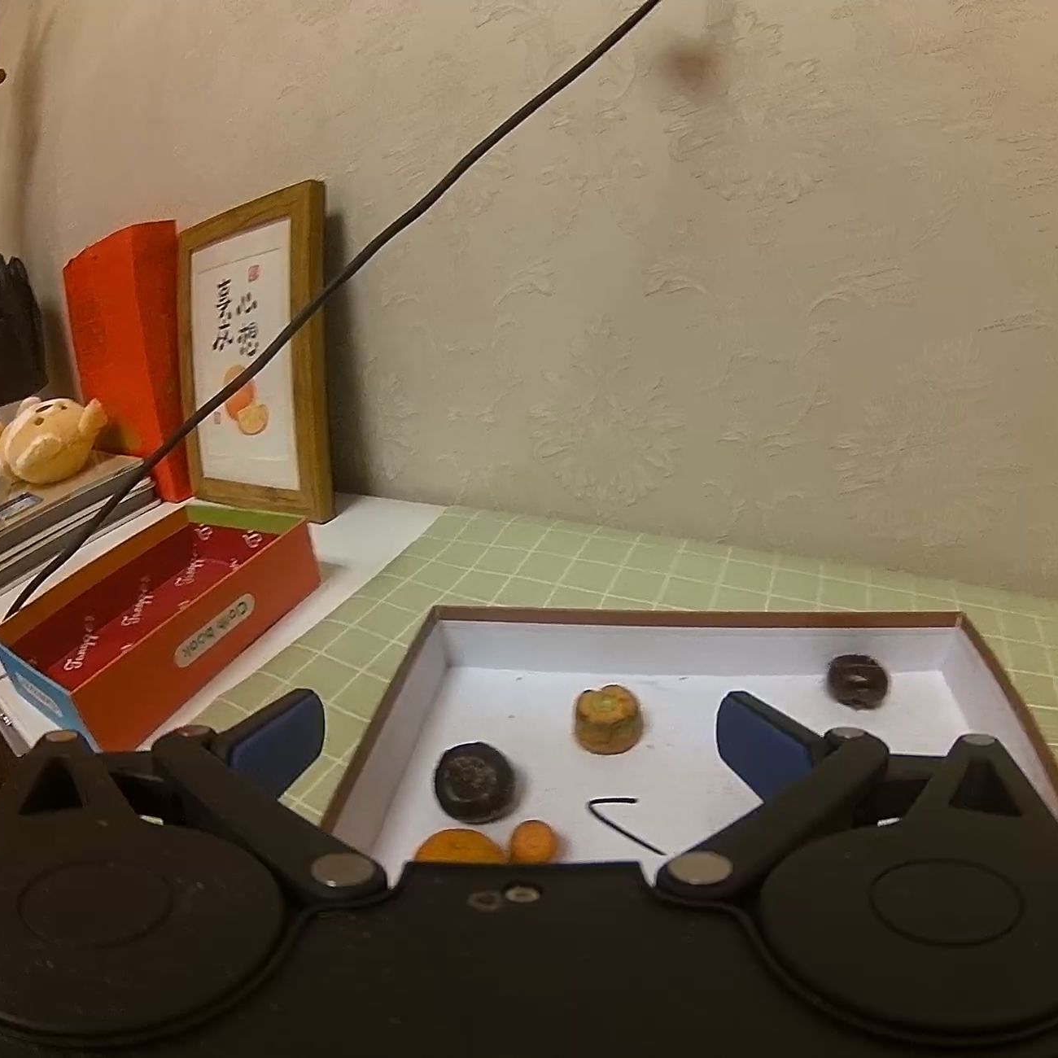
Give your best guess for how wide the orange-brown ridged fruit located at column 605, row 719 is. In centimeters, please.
3.6 centimeters
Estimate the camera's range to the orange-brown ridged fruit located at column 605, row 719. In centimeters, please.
29.2 centimeters.
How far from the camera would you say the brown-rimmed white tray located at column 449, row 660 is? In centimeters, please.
Somewhere near 36.9 centimeters.
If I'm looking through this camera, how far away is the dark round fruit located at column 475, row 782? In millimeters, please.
Estimated at 262 millimeters.
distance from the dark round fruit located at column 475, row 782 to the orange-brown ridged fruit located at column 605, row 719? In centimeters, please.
It's about 7.3 centimeters.
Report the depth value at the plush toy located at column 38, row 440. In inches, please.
22.8 inches or so.
